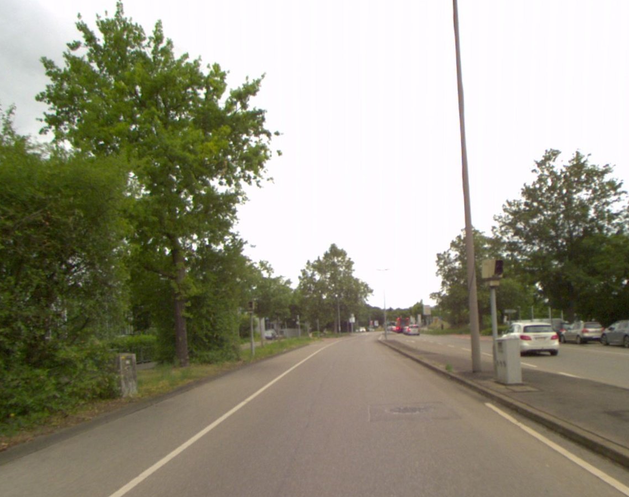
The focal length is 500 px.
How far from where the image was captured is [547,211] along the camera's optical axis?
40.0 metres

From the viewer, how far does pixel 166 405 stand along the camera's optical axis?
1132 cm

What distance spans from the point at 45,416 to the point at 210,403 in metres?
4.19

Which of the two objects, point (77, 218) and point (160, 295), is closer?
point (77, 218)

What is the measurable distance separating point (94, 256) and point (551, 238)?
1638 inches

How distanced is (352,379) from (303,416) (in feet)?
23.5

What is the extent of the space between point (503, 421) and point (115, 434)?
6.63 m

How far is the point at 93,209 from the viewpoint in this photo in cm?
906

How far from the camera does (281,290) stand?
36.7 m

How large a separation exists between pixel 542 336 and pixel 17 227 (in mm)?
18992

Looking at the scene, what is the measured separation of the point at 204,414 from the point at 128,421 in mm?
1407

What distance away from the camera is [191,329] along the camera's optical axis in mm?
20027

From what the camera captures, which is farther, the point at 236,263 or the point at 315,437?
the point at 236,263

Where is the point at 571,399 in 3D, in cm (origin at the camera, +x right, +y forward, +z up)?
(513, 932, -299)

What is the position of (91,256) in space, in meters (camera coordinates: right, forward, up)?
(-3.96, 9.47, -0.22)

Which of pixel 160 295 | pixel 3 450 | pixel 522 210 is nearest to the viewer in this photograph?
pixel 3 450

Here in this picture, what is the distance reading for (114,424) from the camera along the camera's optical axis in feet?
29.7

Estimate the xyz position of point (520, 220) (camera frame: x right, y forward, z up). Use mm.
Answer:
(17555, 42387, 2225)

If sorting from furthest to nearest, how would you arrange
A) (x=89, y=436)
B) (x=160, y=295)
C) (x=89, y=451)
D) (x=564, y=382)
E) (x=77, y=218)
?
1. (x=160, y=295)
2. (x=564, y=382)
3. (x=77, y=218)
4. (x=89, y=436)
5. (x=89, y=451)

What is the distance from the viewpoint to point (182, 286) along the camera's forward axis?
1891 cm

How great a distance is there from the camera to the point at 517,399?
963 cm

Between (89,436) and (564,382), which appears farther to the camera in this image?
(564,382)

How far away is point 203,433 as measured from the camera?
26.6 feet
